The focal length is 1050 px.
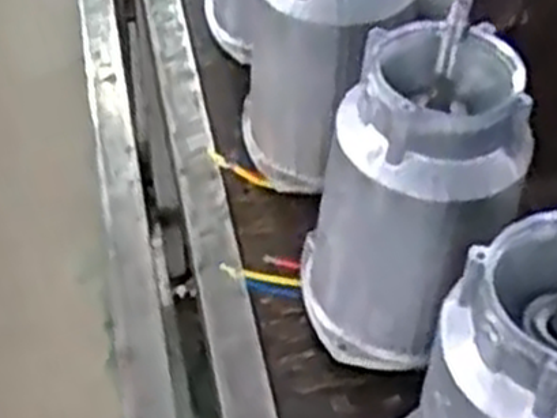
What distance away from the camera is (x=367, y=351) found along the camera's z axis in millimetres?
729

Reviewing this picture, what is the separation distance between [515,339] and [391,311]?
0.182 m

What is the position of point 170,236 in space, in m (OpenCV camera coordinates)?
(-0.177, 0.045, 1.721)

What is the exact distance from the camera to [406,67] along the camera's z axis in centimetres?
65.2

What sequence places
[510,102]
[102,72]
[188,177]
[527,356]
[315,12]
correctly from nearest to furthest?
1. [527,356]
2. [510,102]
3. [315,12]
4. [188,177]
5. [102,72]

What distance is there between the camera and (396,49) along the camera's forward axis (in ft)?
2.143

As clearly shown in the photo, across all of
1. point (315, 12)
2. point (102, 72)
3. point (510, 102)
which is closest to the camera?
point (510, 102)

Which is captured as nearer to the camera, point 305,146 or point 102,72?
point 305,146

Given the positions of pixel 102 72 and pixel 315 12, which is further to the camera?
pixel 102 72

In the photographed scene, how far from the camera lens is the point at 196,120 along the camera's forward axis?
0.912 m

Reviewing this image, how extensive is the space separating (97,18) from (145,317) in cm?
36.6

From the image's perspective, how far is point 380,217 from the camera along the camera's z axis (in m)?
0.645

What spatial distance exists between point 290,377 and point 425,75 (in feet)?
0.783

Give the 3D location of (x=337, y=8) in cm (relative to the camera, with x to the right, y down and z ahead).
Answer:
(4.1, -14.0, 73.4)

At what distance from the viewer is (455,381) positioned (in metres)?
0.552

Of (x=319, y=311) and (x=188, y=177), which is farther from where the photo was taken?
(x=188, y=177)

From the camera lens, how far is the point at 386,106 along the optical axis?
0.605 metres

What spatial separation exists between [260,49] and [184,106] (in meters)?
0.107

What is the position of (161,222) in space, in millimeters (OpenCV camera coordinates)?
(-193, 23, 1726)

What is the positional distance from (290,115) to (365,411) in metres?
0.228

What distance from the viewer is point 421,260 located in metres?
0.662

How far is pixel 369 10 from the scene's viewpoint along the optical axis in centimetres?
74.1

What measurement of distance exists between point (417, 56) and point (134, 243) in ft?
0.912
